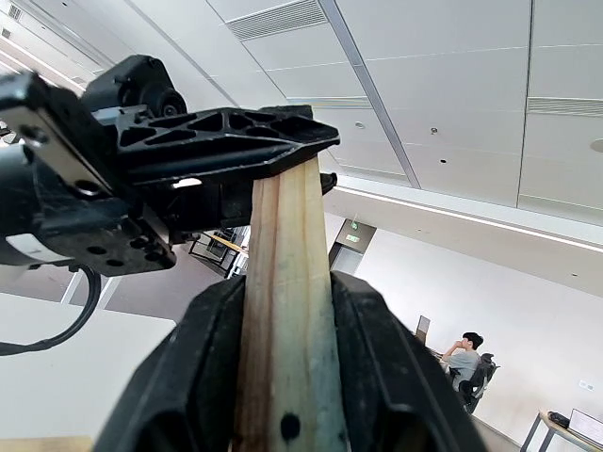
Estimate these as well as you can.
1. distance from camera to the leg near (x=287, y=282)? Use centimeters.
Somewhere near 9.0 cm.
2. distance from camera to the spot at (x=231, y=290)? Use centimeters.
Somewhere near 8.1 cm.
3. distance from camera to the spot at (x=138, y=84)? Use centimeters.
Somewhere near 14.3 cm.
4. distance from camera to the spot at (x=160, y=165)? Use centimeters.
Somewhere near 10.1 cm.
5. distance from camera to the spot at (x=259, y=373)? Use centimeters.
Somewhere near 7.5 cm.
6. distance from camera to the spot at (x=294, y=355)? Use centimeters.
Somewhere near 7.8 cm.
